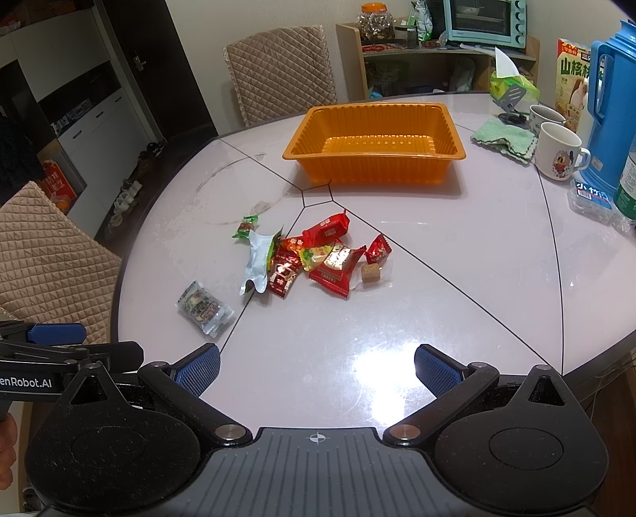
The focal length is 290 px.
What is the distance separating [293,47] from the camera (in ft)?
3.409

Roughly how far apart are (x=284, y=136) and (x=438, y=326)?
538 millimetres

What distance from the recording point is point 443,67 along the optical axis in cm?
127.0

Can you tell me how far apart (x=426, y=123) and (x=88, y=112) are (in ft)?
8.870

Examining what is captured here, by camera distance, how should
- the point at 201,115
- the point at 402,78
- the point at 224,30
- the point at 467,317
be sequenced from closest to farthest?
the point at 467,317, the point at 224,30, the point at 402,78, the point at 201,115

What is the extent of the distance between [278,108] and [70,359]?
1.342m

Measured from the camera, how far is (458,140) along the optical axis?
40.1 centimetres

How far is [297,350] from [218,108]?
1525 millimetres

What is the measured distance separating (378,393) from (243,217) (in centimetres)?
32.4

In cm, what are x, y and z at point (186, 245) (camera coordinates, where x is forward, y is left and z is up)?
(46.6, 22.1, 2.4)

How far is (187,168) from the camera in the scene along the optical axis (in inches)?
25.87

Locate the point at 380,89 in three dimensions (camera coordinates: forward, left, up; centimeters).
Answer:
(130.9, -31.3, 86.0)

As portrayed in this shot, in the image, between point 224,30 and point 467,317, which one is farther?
point 224,30

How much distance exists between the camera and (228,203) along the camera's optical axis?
514 millimetres

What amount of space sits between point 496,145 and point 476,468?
597 mm

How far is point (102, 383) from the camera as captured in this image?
0.205 feet

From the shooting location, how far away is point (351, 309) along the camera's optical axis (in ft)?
1.091

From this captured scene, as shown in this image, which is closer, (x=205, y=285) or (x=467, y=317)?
(x=467, y=317)

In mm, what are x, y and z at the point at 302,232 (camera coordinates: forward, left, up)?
(427, 22, 38)

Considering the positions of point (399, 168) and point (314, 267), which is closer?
point (314, 267)

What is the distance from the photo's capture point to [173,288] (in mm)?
409

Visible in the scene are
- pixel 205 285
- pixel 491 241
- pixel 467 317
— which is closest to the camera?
pixel 467 317

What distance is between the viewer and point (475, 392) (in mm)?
68
